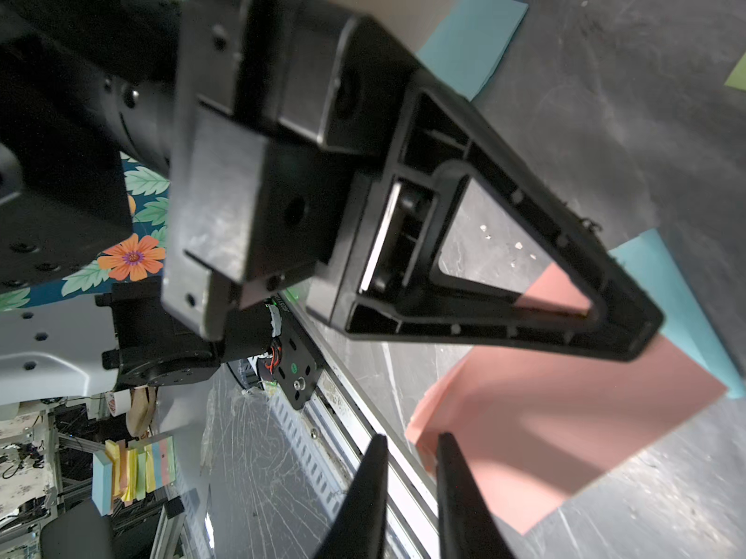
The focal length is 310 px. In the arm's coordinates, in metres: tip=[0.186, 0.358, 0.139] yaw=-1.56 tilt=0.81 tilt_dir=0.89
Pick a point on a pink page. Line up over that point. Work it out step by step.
Pink page: at (549, 418)
Going straight down, the gripper lands at: (425, 437)
Offset right in the image ≈ 0.034 m
Offset up in the image ≈ 0.011 m
Image right, in the arm's axes = (cos(yaw), sin(yaw)) = (cos(-1.56), sin(-1.56)) = (0.011, -1.000)
Image up, in the arm's axes = (-sin(yaw), cos(yaw)) = (1.000, 0.011)
Move = offset right × image right + offset up × image up = 0.034 × (0.011, -1.000) + 0.011 × (1.000, 0.011) = (0.011, -0.034) m
New position = tip + move = (0.186, 0.358) + (0.011, -0.034) = (0.197, 0.324) m
Length of the move = √(0.011² + (-0.034)²) = 0.036 m
Lined up already (within 0.02 m)? 0.036 ≥ 0.02, so no
